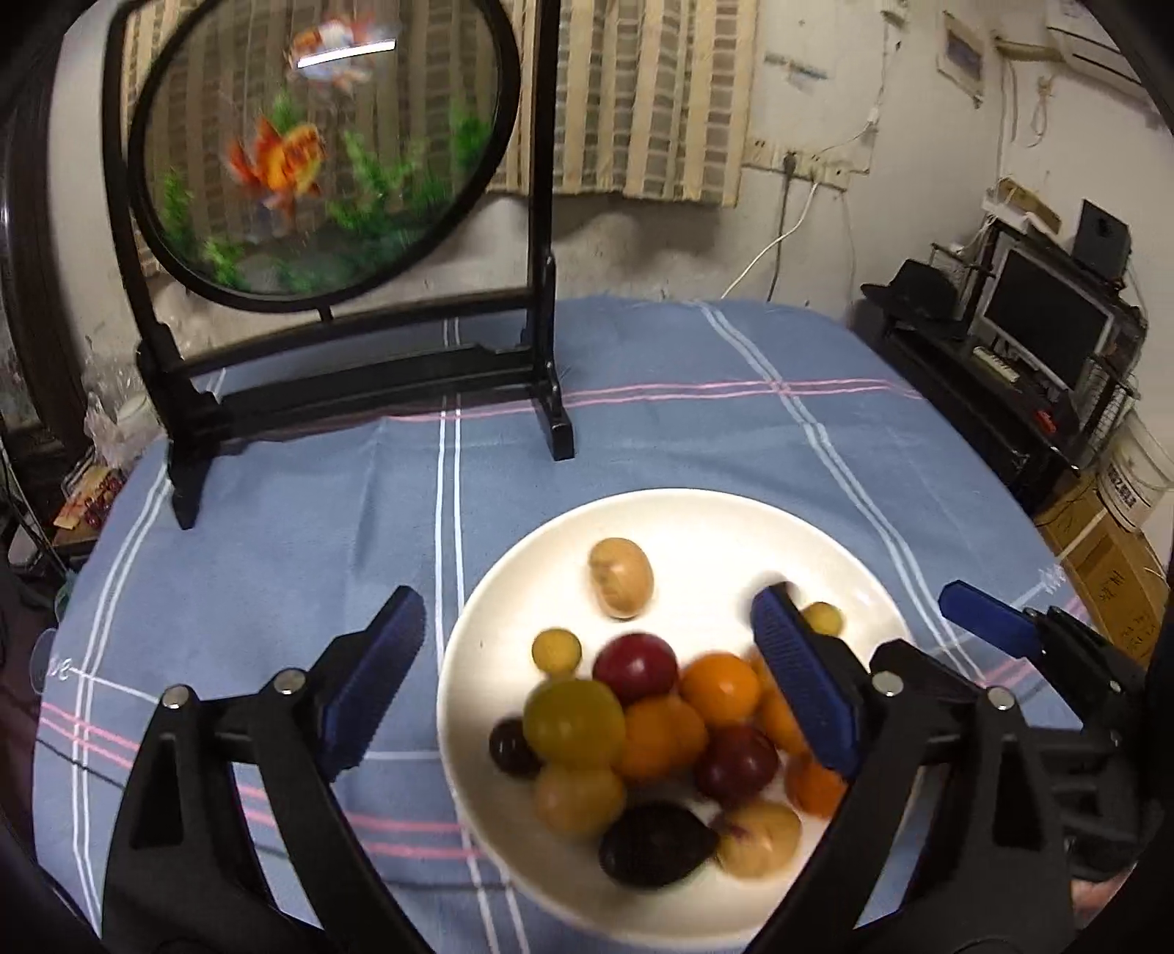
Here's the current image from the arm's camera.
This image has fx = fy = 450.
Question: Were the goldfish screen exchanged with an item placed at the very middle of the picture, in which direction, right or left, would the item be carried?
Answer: left

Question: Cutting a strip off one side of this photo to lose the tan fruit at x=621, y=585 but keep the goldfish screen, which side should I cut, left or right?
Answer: right

